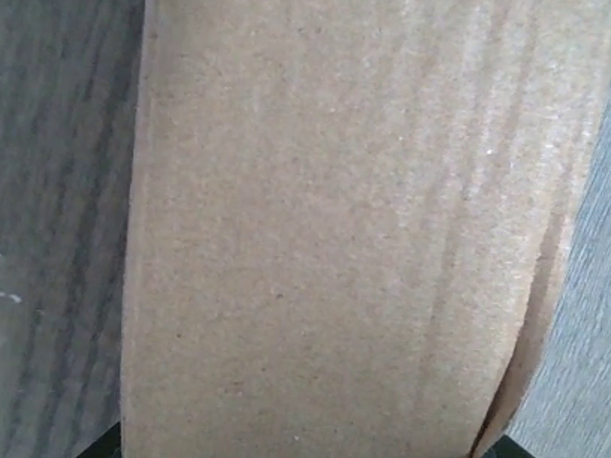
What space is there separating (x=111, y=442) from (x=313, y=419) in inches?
1.12

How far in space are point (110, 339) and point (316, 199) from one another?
5.46 inches

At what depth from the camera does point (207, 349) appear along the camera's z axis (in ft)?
0.225

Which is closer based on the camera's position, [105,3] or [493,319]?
[493,319]

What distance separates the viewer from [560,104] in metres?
0.068

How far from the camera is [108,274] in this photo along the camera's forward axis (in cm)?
18.0

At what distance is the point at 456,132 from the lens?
0.067 metres

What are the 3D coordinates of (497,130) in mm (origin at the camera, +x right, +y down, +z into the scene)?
(22, -11, 68)

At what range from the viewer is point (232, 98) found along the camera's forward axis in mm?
63

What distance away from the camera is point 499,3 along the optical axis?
0.065m

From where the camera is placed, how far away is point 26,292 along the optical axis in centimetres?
17.9

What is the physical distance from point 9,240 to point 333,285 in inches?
5.62

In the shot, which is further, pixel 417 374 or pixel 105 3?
pixel 105 3

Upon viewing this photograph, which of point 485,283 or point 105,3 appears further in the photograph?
point 105,3

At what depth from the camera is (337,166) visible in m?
0.066

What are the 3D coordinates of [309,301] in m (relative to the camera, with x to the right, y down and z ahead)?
(0.000, 0.008, 0.068)

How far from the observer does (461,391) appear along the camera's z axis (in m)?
0.073

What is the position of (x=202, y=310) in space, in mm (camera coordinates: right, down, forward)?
(-12, 9, 68)

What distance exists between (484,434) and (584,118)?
0.134 ft

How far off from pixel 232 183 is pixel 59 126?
0.126m
